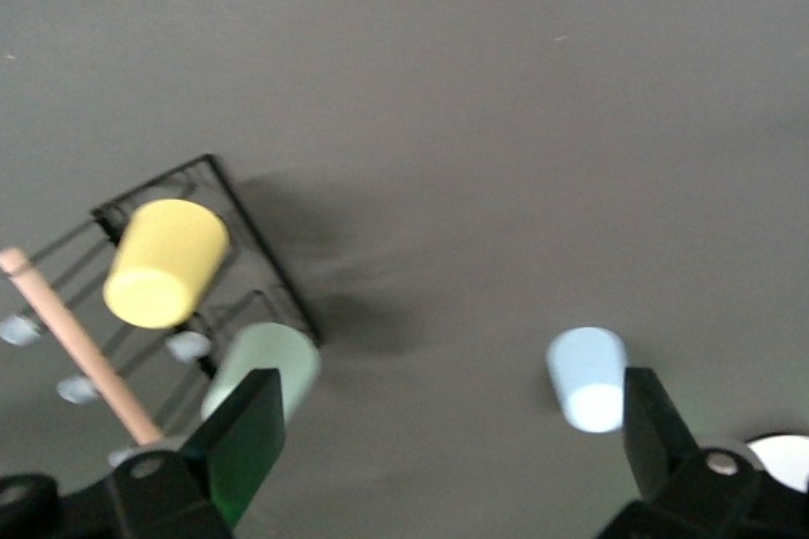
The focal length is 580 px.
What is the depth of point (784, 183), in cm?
56.1
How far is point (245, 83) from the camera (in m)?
0.524
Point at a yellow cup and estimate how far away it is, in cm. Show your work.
Position in the image: (173, 245)
Endpoints: (133, 325), (194, 203)
Span in pixels = √((194 - 133)² + (325 - 203)²) = 136 px
True span ≈ 11.1 cm
Depth = focal length × true span / span in pixels = 580 × 11.1 / 136 = 47.3 cm
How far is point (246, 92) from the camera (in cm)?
52.7
